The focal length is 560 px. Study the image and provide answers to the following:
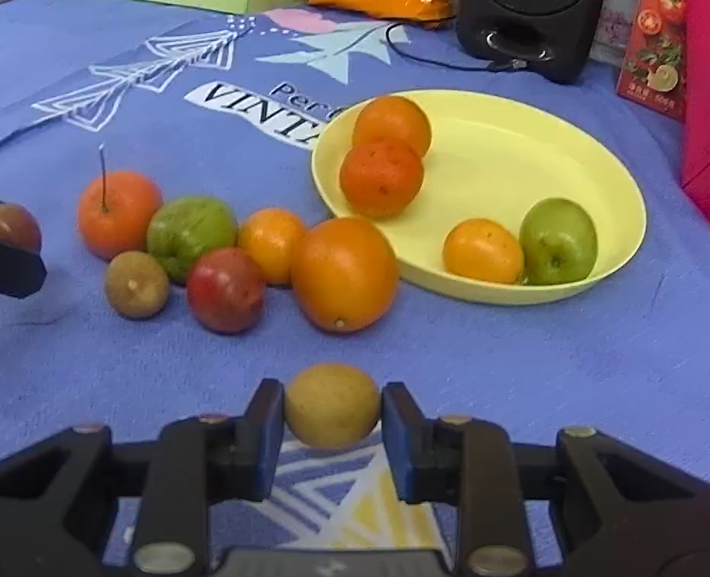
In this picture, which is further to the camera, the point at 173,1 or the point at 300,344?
the point at 173,1

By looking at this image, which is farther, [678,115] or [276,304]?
[678,115]

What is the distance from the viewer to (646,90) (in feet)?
1.316

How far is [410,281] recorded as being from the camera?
24.8 cm

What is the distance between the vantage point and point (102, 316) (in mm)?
215

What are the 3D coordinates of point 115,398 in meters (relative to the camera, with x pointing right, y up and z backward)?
(-0.084, -0.040, -0.185)

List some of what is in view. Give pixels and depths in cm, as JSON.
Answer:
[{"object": "large orange", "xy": [343, 273], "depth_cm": 20.4}, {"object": "blue cloth", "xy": [668, 378], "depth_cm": 21.5}]

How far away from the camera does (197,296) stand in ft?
0.674

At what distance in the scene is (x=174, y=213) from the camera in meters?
0.224

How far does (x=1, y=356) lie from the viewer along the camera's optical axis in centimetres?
19.2

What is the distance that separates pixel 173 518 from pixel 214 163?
0.264 metres

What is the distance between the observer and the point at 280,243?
0.746 feet

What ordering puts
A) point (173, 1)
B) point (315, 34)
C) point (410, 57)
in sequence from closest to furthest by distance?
point (410, 57) → point (315, 34) → point (173, 1)

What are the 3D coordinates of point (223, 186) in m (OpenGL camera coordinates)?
(-0.069, 0.054, -0.292)

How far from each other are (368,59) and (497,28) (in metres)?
0.120

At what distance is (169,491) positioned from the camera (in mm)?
73

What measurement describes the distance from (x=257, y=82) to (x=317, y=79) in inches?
1.76

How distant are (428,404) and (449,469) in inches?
3.85
